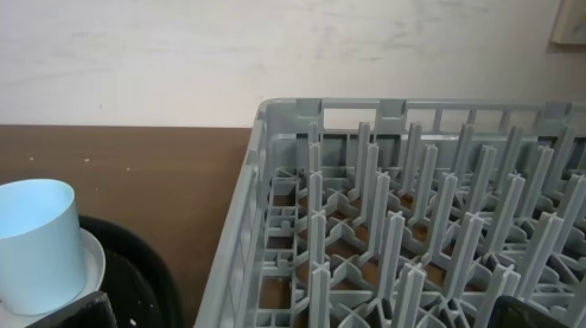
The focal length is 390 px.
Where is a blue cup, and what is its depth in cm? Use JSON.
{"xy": [12, 239], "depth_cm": 24.5}
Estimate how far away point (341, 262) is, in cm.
32.9
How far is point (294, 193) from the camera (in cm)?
44.4
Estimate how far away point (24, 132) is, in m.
0.623
